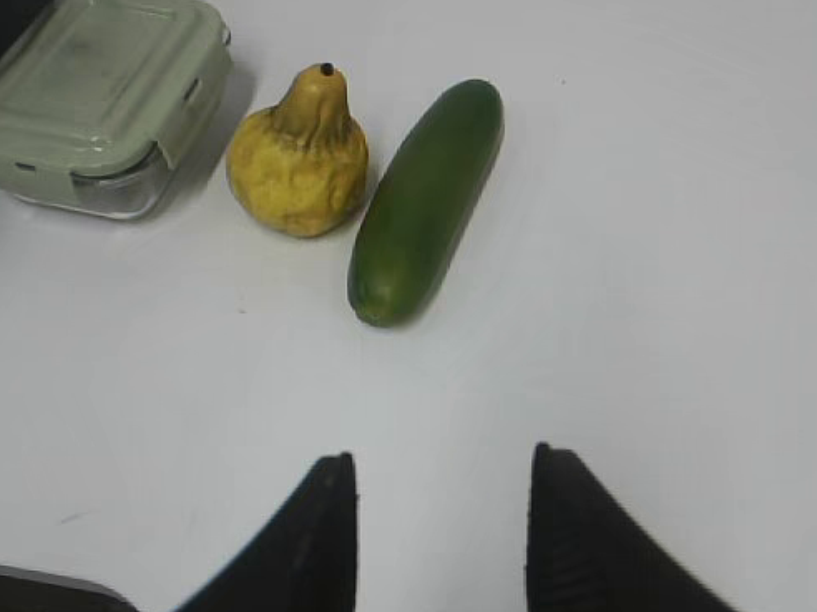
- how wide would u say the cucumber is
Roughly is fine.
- 5 centimetres
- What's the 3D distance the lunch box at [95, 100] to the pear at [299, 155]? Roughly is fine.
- 11 centimetres
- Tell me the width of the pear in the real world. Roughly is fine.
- 7 centimetres
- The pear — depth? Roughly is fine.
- 39 centimetres
